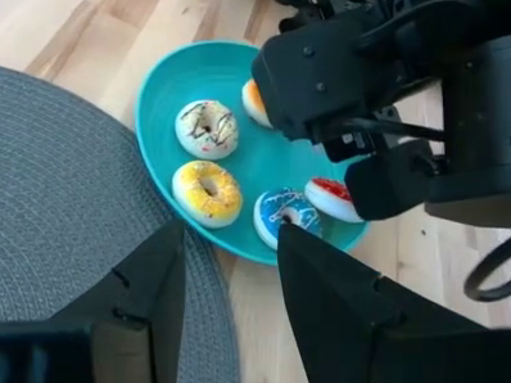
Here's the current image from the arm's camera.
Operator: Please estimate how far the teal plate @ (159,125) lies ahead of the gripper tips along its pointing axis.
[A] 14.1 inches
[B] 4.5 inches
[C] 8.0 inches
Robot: [C] 8.0 inches
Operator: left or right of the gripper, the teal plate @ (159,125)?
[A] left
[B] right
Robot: [A] left
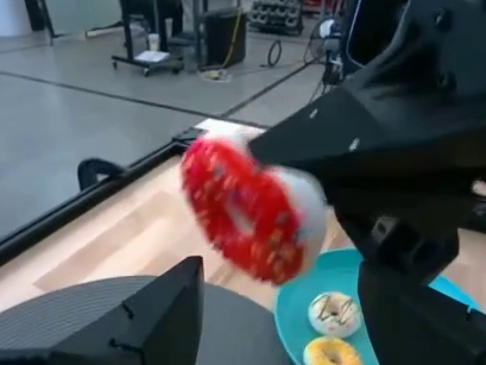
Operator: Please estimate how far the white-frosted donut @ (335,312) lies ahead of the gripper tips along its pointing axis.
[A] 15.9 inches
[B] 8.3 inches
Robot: [B] 8.3 inches
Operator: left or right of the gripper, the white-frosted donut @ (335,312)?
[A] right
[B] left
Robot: [A] right
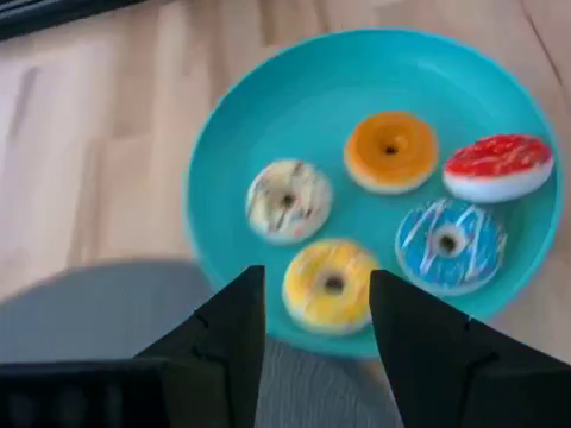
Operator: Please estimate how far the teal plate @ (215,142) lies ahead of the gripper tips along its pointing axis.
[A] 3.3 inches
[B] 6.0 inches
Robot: [B] 6.0 inches
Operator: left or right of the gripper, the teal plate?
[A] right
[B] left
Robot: [B] left
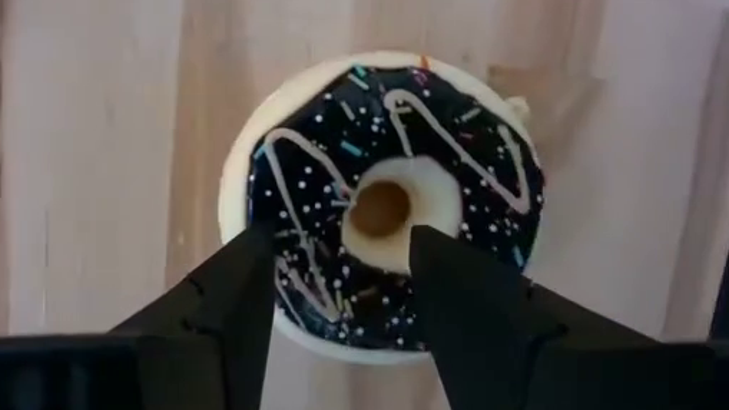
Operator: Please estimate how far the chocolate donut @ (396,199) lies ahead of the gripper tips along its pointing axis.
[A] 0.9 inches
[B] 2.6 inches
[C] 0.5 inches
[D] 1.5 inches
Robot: [A] 0.9 inches
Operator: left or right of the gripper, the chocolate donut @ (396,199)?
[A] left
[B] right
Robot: [B] right
